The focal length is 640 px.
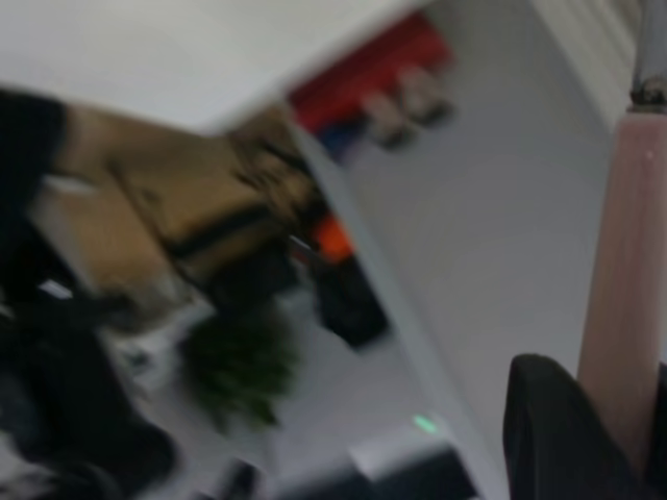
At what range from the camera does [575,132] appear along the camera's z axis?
1464 millimetres

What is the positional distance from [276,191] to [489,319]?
2282 mm

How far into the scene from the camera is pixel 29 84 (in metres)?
0.501

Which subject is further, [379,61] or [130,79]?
[379,61]

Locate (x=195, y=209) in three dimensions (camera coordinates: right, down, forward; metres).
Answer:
(-0.831, -0.274, 3.663)

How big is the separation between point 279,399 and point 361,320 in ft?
3.859

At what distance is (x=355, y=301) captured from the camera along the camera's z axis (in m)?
3.698

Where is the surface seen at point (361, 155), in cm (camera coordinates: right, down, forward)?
(5.4, -26.8, 167.6)

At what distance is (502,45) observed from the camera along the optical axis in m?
1.516

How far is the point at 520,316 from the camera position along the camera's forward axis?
5.082 ft

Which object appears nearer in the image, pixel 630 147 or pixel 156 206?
pixel 630 147

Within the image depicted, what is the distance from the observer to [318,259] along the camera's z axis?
3.719 metres

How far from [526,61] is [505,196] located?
0.313 meters

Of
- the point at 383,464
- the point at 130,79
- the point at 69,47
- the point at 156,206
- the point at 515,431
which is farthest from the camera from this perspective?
the point at 383,464

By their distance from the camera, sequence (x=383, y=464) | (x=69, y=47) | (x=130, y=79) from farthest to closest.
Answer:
(x=383, y=464), (x=130, y=79), (x=69, y=47)

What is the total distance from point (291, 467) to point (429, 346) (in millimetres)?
3204

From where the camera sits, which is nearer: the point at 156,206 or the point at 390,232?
the point at 390,232

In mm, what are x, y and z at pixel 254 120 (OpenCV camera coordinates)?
(-490, -787, 3657)

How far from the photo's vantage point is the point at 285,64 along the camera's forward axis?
693 millimetres

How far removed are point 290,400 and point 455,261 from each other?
3.127 m

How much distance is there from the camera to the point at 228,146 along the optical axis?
3.722 m

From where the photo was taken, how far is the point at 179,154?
3.364m

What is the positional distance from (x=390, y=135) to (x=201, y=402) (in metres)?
3.387
